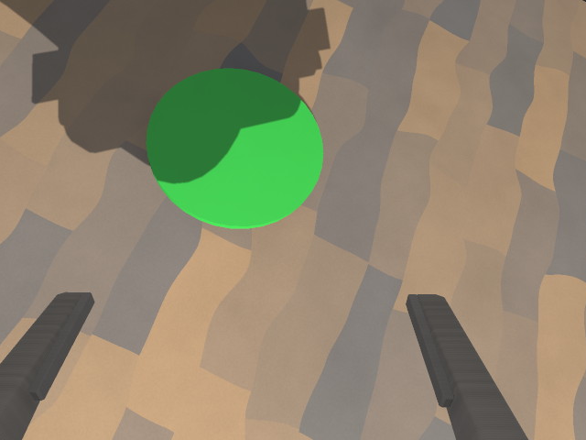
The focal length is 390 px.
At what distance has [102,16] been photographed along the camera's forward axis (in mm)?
203

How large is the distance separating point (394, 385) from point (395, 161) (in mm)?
113

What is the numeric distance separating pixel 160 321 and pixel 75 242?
50mm

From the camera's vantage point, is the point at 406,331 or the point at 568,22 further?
the point at 568,22

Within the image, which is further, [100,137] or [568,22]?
[568,22]

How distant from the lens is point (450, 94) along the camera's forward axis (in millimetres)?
242

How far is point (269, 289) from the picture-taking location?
17.9 cm

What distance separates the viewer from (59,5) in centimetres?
19.9

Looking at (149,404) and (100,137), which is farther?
(100,137)

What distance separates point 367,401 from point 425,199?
4.15 inches

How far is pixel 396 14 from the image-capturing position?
0.254m

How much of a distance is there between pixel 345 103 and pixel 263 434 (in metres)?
0.170

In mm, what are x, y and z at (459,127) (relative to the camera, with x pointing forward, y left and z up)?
(236, -96, 54)

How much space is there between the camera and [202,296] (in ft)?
0.560

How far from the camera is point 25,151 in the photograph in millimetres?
172

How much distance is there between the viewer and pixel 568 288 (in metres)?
0.217

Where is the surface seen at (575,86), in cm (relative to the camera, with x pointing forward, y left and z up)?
(27.0, -18.5, 8.7)
